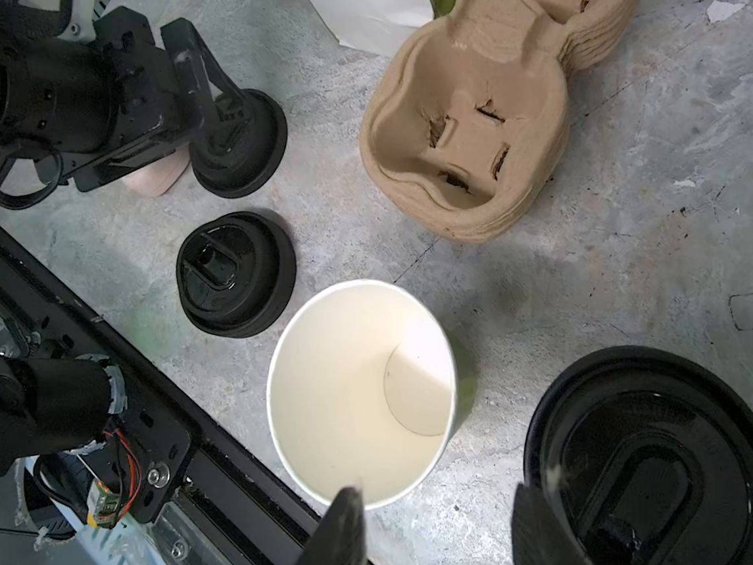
What is the forward (approach-axis) distance from the jaw tips to the black plastic lid located at (651, 460), in m? Tell me briefly. The black plastic lid located at (651, 460): 0.047 m.
Camera view: the black plastic lid located at (651, 460) left or right of the gripper? Tell me briefly. I'm going with right.
